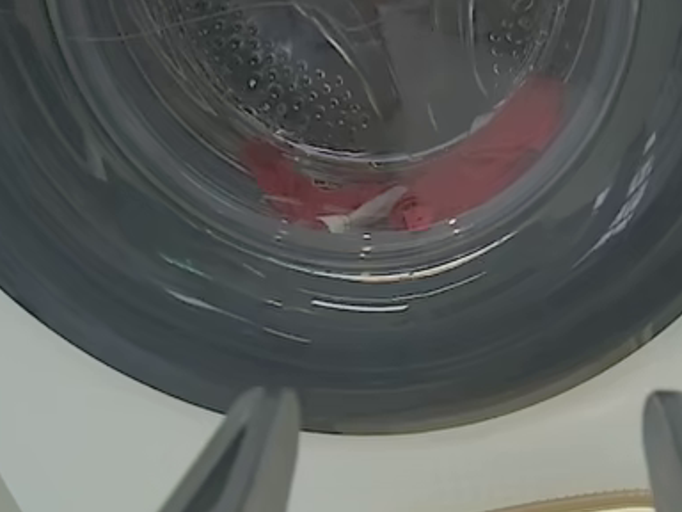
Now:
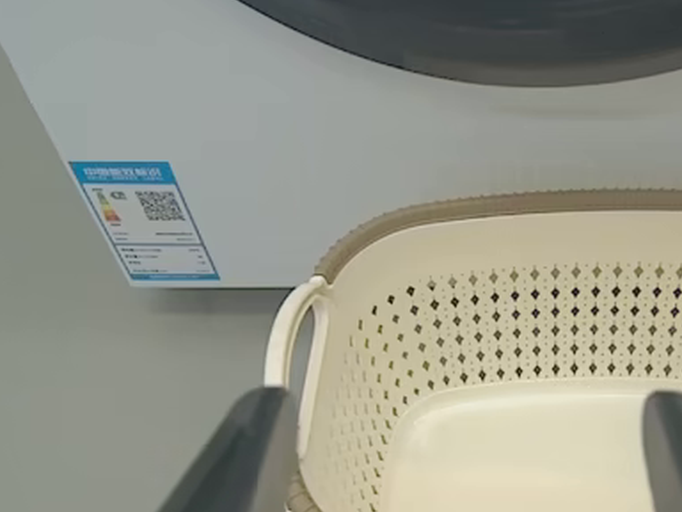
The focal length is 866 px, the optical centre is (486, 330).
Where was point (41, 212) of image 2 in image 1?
out of view
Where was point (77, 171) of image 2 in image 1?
out of view
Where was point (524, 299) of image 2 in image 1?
out of view
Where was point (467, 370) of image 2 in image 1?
out of view
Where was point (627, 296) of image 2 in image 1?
out of view
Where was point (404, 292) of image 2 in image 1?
out of view
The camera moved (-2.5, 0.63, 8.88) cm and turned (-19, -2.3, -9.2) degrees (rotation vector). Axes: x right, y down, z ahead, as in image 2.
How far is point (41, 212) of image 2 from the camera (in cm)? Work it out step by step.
Match in image 1: out of view, so can't triangulate
Depth ≈ 72.6 cm
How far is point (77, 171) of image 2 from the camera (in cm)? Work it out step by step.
Match in image 1: out of view, so can't triangulate
Depth ≈ 55.2 cm
